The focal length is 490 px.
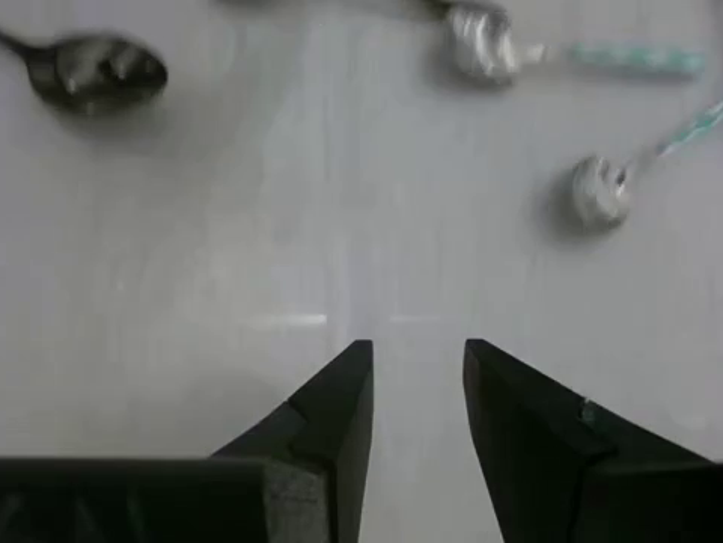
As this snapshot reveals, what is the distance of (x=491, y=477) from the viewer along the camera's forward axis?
0.088 m

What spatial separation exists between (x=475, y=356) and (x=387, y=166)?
0.457ft

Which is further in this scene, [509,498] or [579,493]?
[509,498]

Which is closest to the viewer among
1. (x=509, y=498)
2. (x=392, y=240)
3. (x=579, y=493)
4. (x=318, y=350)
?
(x=579, y=493)

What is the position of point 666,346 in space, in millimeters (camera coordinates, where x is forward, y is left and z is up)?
(231, -148, -36)

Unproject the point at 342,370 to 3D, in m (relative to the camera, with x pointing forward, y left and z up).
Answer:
(0.087, 0.003, -0.018)

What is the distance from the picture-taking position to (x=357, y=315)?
197 mm

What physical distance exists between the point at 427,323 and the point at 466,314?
0.019 metres

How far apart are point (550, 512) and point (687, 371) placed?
21.3 centimetres

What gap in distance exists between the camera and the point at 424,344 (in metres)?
0.201

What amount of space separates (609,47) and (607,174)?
0.257 feet

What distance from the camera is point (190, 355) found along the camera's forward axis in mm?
177

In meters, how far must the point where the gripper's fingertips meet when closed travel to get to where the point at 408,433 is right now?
0.092

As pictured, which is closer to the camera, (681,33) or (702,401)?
(702,401)

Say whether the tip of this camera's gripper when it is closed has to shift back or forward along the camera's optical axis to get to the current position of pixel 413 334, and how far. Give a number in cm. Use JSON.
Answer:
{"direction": "forward", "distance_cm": 9.2}

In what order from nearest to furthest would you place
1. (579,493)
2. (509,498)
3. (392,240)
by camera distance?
(579,493), (509,498), (392,240)

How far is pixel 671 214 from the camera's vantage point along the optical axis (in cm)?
25.4

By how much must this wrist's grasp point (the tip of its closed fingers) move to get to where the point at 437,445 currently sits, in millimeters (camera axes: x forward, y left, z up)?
(83, -17, -50)

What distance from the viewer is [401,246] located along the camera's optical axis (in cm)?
21.0

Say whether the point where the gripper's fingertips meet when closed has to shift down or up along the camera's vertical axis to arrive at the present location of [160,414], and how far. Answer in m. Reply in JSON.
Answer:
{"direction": "down", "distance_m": 0.031}

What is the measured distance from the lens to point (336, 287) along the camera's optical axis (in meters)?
0.198

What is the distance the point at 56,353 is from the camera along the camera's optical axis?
0.547 feet

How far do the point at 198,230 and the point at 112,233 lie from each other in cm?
3.0

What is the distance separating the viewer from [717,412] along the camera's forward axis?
0.751 ft

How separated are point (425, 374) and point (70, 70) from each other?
17.4 centimetres

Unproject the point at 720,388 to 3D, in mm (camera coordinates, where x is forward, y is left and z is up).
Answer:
(233, -177, -57)

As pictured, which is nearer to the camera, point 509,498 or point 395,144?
point 509,498
